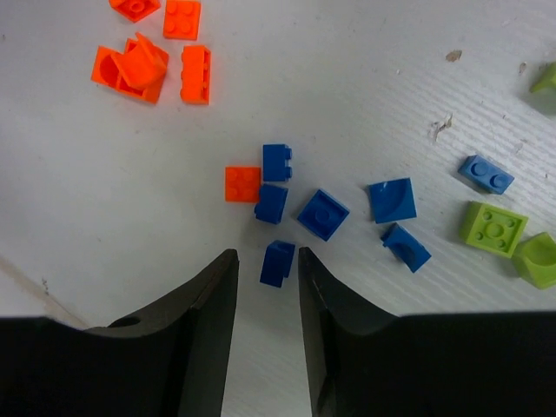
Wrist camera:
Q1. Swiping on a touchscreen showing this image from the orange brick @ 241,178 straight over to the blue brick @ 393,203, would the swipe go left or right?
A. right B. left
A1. A. right

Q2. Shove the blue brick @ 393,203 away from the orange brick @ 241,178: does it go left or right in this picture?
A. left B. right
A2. B. right

